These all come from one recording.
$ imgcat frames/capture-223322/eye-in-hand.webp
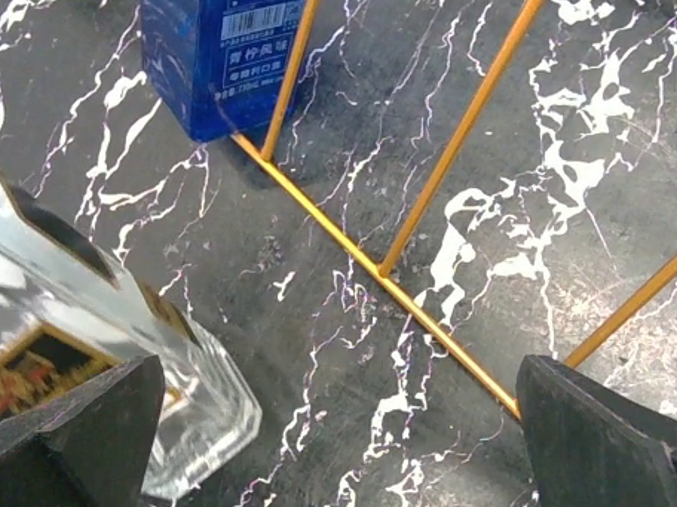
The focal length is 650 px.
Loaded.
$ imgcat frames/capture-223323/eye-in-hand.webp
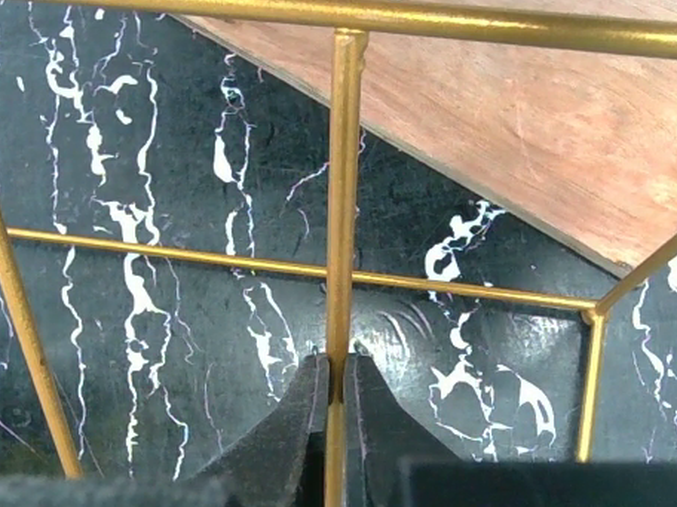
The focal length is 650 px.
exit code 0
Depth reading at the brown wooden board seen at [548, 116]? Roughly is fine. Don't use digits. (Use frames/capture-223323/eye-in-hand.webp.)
Thirty centimetres.
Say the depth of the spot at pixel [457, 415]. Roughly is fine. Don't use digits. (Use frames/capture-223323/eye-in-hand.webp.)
Twenty-eight centimetres.
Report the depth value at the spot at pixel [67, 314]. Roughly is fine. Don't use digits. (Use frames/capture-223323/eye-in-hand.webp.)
Thirty-three centimetres.
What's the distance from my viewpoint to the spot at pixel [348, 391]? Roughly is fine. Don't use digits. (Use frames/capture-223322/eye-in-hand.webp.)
Thirty-one centimetres.
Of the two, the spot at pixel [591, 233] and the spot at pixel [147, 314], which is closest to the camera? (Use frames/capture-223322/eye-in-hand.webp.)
The spot at pixel [147, 314].
